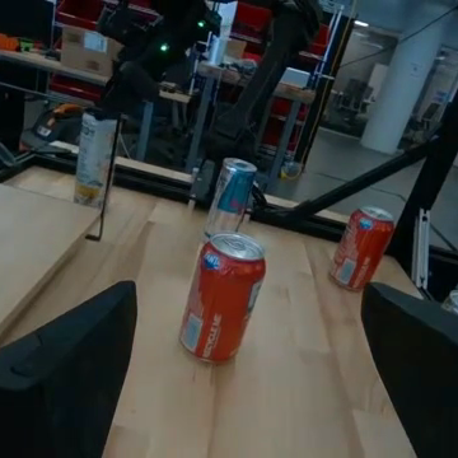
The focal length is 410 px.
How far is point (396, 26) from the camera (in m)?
4.503
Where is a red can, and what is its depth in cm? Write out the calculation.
Location: (230, 272)
Edges: (206, 360), (240, 235)
Size in pixels = √((240 - 206)² + (360 - 235)²) = 130 px
Physical size ≈ 12.8 cm
Depth = focal length × physical size / size in pixels = 410 × 12.8 / 130 = 40.4 cm
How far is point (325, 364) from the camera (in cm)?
46.0
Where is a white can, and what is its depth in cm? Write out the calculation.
Location: (97, 138)
Edges: (77, 157), (113, 160)
Size in pixels = √((113 - 77)² + (160 - 157)²) = 36 px
Physical size ≈ 5.1 cm
Depth = focal length × physical size / size in pixels = 410 × 5.1 / 36 = 58.1 cm
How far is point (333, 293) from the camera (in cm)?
61.9
